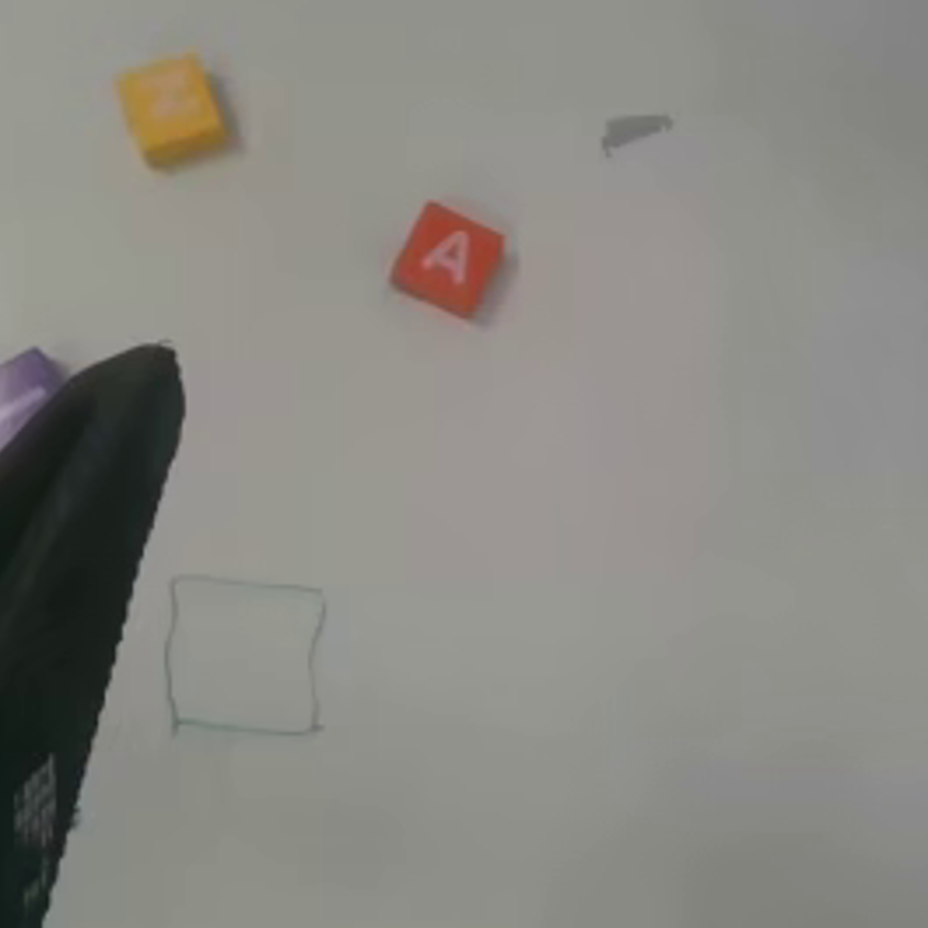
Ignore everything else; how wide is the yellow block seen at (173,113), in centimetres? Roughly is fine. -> Probably around 3 centimetres.
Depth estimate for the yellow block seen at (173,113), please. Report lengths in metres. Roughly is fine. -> About 0.39 metres.
